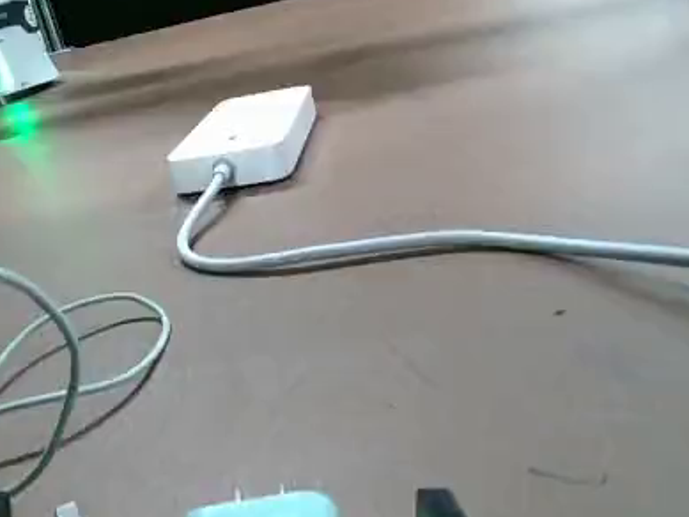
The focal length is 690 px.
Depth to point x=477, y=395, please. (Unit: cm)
Seen from the camera, point x=477, y=395 lies at a depth of 24.0 cm.
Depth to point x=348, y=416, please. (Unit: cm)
Seen from the camera, point x=348, y=416 lies at a depth of 24.0 cm.
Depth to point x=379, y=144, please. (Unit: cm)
Seen from the camera, point x=379, y=144 lies at a depth of 50.9 cm.
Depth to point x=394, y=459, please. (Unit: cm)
Seen from the camera, point x=394, y=459 lies at a depth of 21.9 cm.
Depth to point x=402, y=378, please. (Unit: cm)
Seen from the camera, point x=402, y=378 lies at a depth of 25.5 cm.
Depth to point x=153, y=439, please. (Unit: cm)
Seen from the camera, point x=153, y=439 lies at a depth of 24.3 cm.
